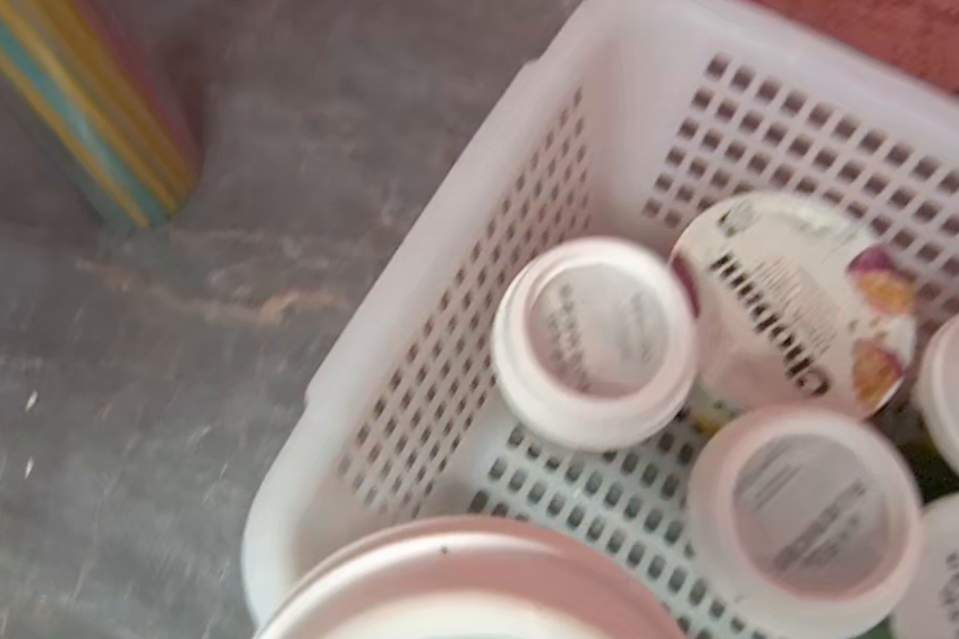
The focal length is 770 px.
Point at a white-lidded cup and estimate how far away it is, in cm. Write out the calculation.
Position in the image: (591, 339)
Opposite edges: (594, 238), (594, 450)
Size in the image = 450 − 238 = 212 px
Actual size ≈ 7.1 cm
Depth = focal length × actual size / size in the image = 770 × 7.1 / 212 = 25.8 cm
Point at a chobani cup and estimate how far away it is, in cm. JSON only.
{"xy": [803, 297], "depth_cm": 29.7}
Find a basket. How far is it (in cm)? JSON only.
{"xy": [681, 99], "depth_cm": 30.7}
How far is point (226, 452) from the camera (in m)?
0.338
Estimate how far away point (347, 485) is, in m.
0.241
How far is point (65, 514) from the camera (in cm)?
32.8
